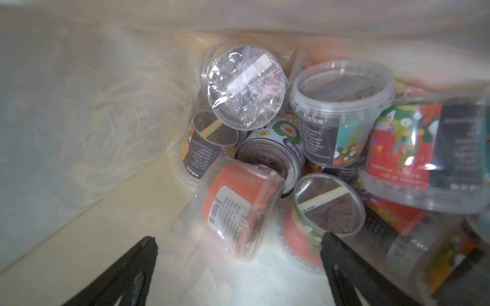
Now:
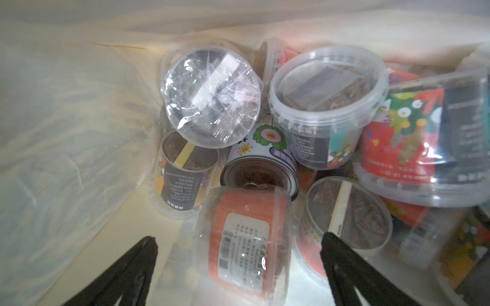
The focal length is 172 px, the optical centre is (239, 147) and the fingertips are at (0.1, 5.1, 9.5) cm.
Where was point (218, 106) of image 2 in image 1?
[248, 95]
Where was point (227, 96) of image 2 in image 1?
[257, 88]
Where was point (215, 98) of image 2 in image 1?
[247, 88]
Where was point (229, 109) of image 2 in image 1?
[256, 99]
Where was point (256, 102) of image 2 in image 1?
[280, 98]
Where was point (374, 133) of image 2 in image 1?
[379, 140]
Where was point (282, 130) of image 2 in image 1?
[298, 128]
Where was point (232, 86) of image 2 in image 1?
[263, 80]
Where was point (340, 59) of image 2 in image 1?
[357, 71]
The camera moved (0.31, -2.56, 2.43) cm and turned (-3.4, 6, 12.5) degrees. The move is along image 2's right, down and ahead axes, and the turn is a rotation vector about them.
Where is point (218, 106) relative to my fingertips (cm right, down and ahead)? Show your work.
Same point in image 1: (248, 95)
Lens distortion: small
Without the rotation = (248, 95) rotated by (3.4, -6, -12.5) degrees = (217, 85)
Parallax in y = 85 − 106 = -21 px
Pixels from centre = 85 − 147 = -62 px
Depth = (focal length × move down − pixels from centre × move ahead) ÷ parallax = (172 × (-2.56) − (-62) × 2.43) ÷ (-21) = (-440.32 − (-150.66)) ÷ (-21) = -289.66 ÷ (-21) = 13.8 cm
Right of the camera ≈ -1.7 cm
Down from the camera ≈ -3.1 cm
Offset = (right, down, depth) − fingertips = (-1.7, -3.1, 13.8) − (0.1, 5.1, 9.5) = (-1.8, -8.2, 4.3) cm
Between the fingers? no
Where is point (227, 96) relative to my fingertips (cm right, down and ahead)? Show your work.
Same point in image 1: (257, 88)
Lens distortion: small
Without the rotation = (257, 88) rotated by (3.4, -6, -12.5) degrees = (225, 76)
Parallax in y = 76 − 96 = -20 px
Pixels from centre = 76 − 147 = -71 px
Depth = (focal length × move down − pixels from centre × move ahead) ÷ parallax = (172 × (-2.56) − (-71) × 2.43) ÷ (-20) = (-440.32 − (-172.53)) ÷ (-20) = -267.79 ÷ (-20) = 13.4 cm
Right of the camera ≈ -0.9 cm
Down from the camera ≈ -3.7 cm
Offset = (right, down, depth) − fingertips = (-0.9, -3.7, 13.4) − (0.1, 5.1, 9.5) = (-1.0, -8.8, 3.9) cm
Between the fingers? no
